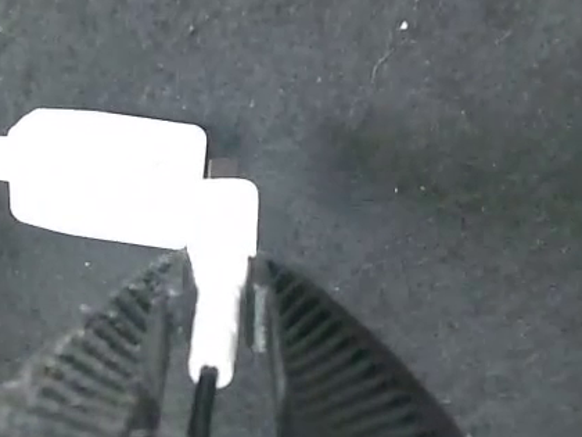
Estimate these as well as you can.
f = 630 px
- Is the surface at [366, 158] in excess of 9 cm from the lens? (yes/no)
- Yes.
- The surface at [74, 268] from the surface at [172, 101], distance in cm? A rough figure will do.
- I get 6 cm.
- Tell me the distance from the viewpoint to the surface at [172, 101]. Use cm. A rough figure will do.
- Roughly 17 cm.
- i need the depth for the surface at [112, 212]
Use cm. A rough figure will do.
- The depth is 16 cm.
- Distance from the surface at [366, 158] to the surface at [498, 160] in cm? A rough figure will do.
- Around 4 cm, point to point.
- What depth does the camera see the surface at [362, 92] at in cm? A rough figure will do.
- Somewhere near 17 cm.
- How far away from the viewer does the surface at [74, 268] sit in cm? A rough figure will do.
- Close to 19 cm.
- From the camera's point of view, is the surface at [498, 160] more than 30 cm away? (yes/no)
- No.
